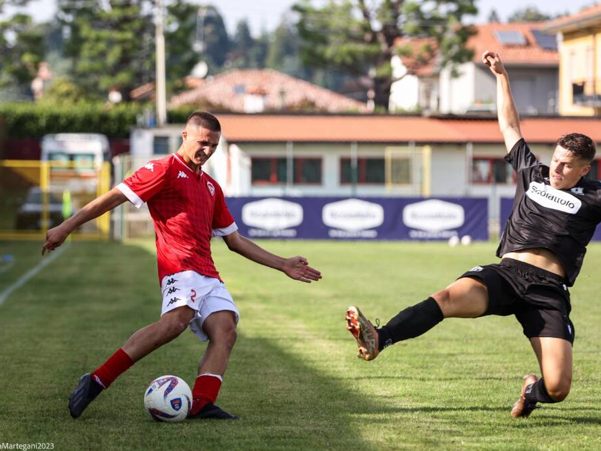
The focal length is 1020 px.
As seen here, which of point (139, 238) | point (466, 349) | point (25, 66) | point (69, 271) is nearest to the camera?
point (466, 349)

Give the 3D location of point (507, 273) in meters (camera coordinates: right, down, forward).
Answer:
(1.33, 0.31, 6.55)

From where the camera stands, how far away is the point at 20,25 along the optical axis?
59438mm

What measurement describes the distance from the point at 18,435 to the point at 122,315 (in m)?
6.87

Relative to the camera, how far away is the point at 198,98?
7698 centimetres

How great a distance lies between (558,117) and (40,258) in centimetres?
2724

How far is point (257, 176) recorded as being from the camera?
4106 centimetres

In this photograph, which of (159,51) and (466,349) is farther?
(159,51)

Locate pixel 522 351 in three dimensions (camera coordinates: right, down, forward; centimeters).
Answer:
(214, 121, 982)

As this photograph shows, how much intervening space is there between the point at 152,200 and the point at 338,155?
3533 centimetres

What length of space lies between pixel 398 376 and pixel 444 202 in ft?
74.0

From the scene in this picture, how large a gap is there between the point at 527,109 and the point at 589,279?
143 ft

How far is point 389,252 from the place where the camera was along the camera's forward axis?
84.5 ft

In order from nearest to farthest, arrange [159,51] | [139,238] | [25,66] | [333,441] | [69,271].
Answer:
1. [333,441]
2. [69,271]
3. [139,238]
4. [159,51]
5. [25,66]

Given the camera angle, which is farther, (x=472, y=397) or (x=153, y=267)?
(x=153, y=267)

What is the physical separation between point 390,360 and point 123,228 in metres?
22.6

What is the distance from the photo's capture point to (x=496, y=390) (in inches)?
304

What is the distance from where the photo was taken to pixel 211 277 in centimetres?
663

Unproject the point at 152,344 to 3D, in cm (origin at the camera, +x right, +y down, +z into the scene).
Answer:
(-93, 75, 647)

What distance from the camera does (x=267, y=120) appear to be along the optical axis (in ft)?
140

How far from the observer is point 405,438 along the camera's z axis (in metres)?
6.03

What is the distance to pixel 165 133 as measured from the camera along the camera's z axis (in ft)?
140

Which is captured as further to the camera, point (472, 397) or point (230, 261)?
point (230, 261)
